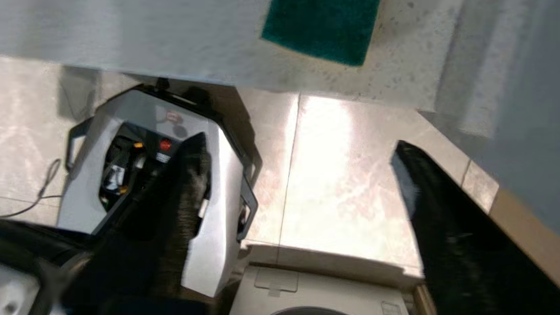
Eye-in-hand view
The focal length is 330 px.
### What's the camera depth reading for the surface at 90,178? Tell me briefly.
Roughly 98.2 centimeters.

### What's the camera depth reading for the surface at 375,112? Tell me briefly.
Roughly 110.1 centimeters.

### What's the camera depth reading for the surface at 318,313? Tell me briefly.
Roughly 110.9 centimeters.

### What's the camera depth reading for the surface at 349,271? Tell me briefly.
Roughly 129.5 centimeters.

### What's the camera depth reading for the surface at 76,35? Tell me briefly.
Roughly 22.3 centimeters.

